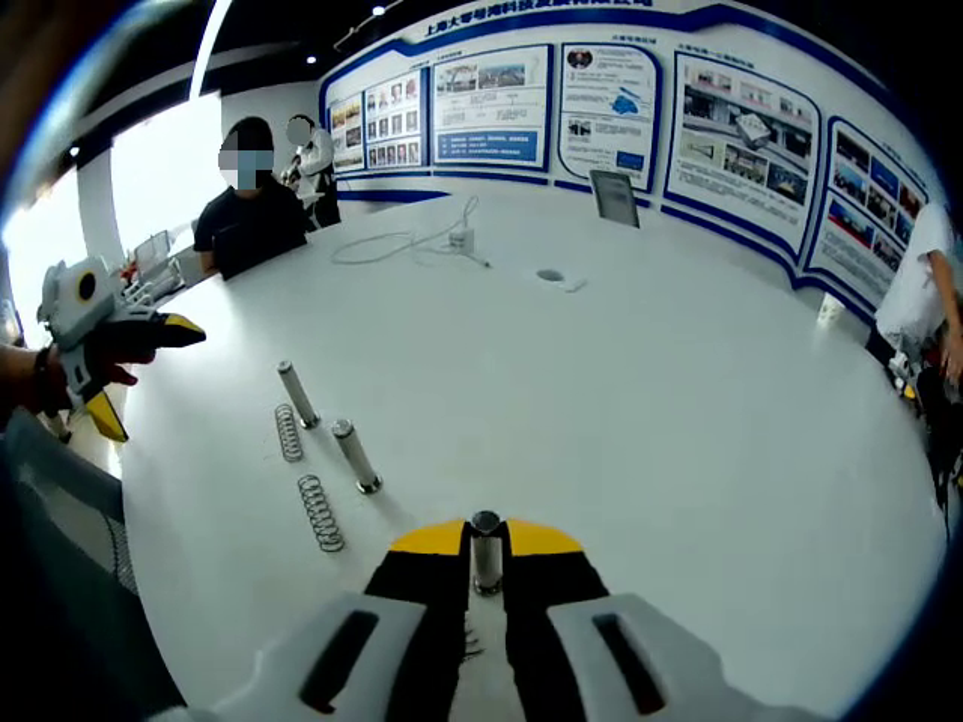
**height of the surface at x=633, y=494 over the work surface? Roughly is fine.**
Roughly 0 cm.

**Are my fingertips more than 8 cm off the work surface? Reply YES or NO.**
NO.

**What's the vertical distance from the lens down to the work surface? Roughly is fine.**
Roughly 17 cm.

